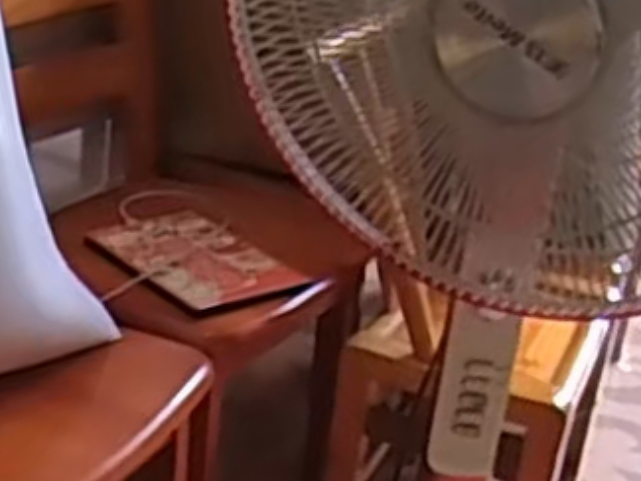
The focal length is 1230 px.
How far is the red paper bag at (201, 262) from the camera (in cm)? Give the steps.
Edges: (86, 240), (316, 281)
Physical size ≈ 28.4 cm
Size in pixels = √((316 - 86)² + (281 - 240)²) = 234 px
Depth = focal length · physical size / size in pixels = 1230 · 28.4 / 234 = 149.3 cm
